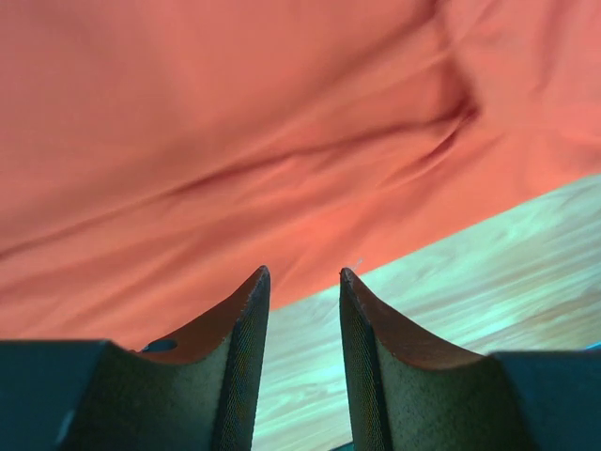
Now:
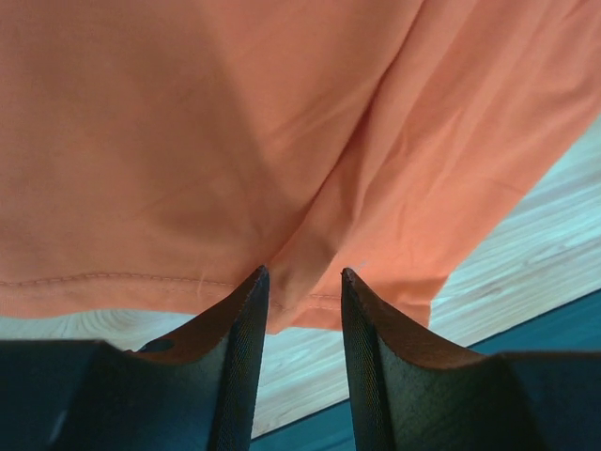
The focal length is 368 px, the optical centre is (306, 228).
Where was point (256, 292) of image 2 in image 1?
on the gripper
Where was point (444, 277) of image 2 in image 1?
hidden
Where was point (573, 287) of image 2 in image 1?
hidden
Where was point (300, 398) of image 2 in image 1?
out of view
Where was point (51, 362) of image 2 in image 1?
on the gripper
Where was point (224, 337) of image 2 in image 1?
on the gripper
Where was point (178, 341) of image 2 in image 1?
on the gripper
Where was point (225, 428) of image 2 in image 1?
on the gripper
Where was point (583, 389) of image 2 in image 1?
on the gripper
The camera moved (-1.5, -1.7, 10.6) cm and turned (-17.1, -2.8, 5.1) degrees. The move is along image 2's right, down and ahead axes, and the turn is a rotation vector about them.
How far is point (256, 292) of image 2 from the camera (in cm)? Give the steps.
Match in image 1: it moves with the camera, so can't triangulate
Depth ≈ 11.4 cm
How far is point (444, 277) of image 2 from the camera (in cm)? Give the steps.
Match in image 1: hidden, so can't triangulate
Depth ≈ 20.2 cm
